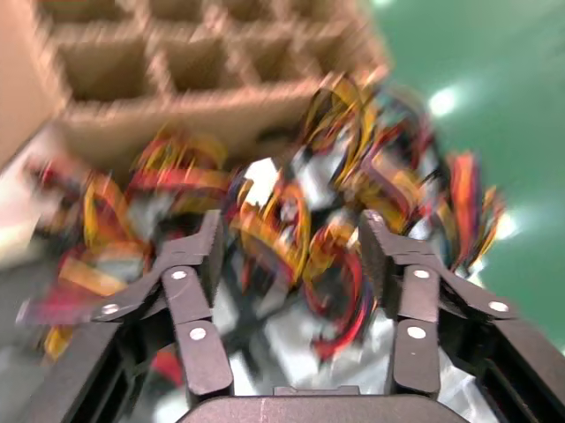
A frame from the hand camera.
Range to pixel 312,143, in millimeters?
458 mm.

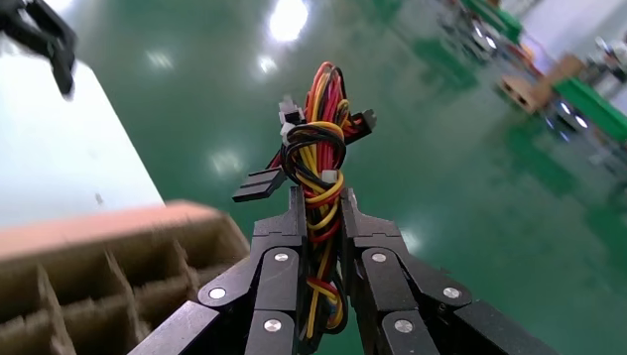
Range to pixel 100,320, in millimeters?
523 mm.

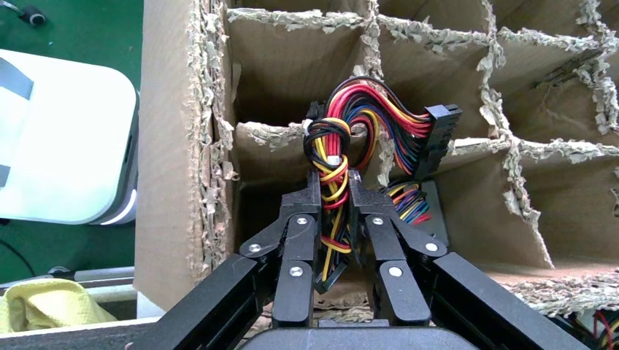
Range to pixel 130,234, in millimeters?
1260 mm.

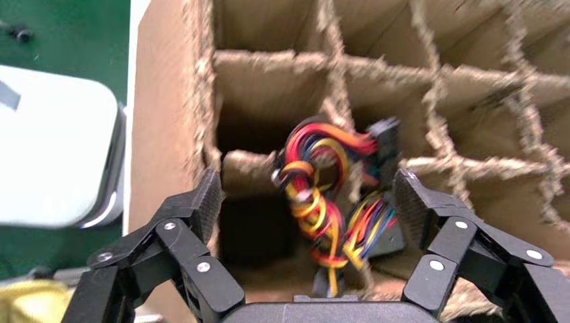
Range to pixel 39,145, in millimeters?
980 mm.

